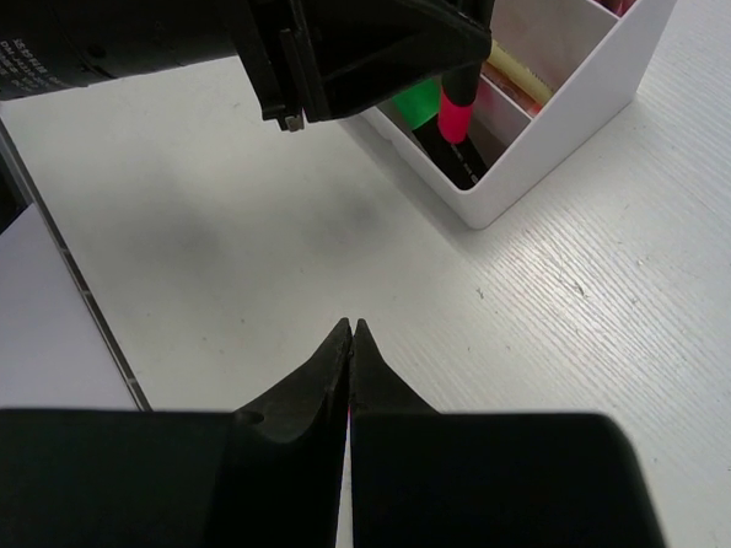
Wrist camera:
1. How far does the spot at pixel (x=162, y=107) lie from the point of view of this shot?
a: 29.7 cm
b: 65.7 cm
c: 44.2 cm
c
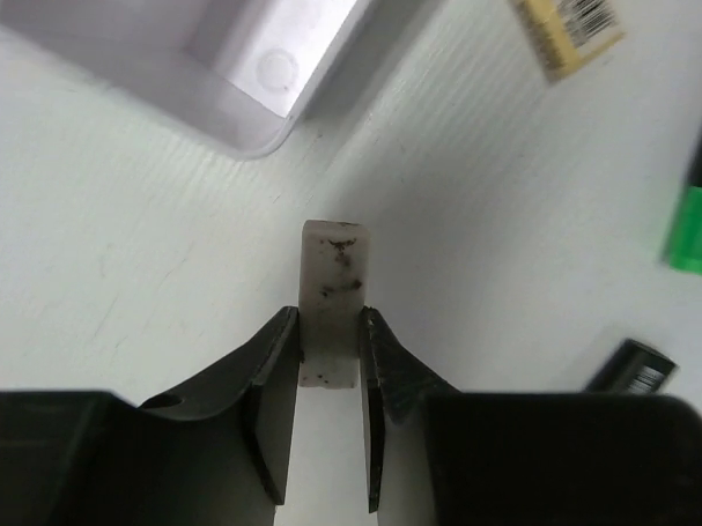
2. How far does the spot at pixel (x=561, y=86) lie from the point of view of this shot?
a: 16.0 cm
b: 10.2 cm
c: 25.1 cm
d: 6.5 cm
a
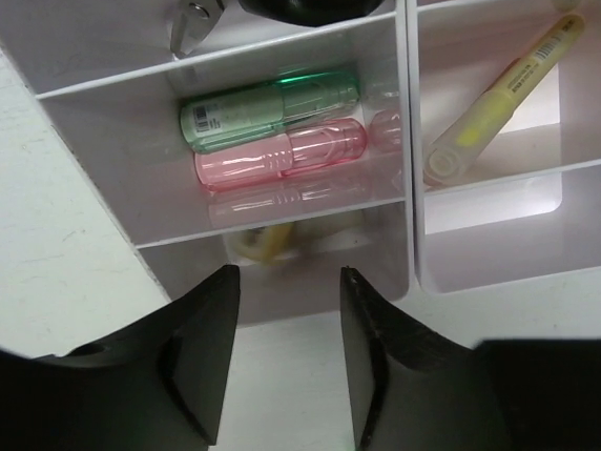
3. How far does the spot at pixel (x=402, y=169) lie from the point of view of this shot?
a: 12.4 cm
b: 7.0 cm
a
